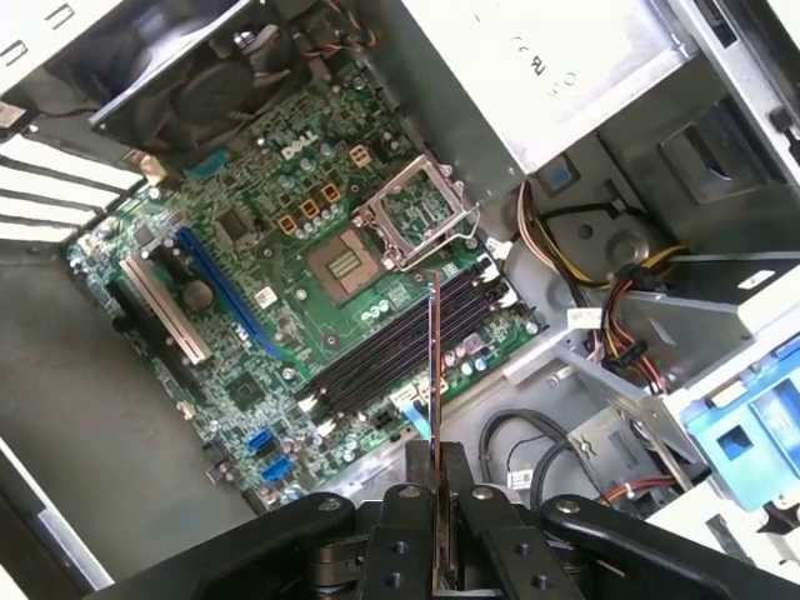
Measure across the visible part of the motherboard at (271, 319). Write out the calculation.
Real size: about 24.7 cm
Opposite edges: (166, 389), (461, 194)
Size in pixels = sqrt((461 - 166)^2 + (389 - 194)^2) = 354 px
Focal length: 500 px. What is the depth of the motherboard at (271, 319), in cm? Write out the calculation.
Distance from the camera = focal length * real size / size in pixels = 500 * 24.7 / 354 = 34.9 cm
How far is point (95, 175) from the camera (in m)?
0.298
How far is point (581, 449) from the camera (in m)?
0.305
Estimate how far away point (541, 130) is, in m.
0.194
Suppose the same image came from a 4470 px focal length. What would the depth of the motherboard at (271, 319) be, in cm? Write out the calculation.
Distance from the camera = focal length * real size / size in pixels = 4470 * 24.7 / 354 = 311.9 cm
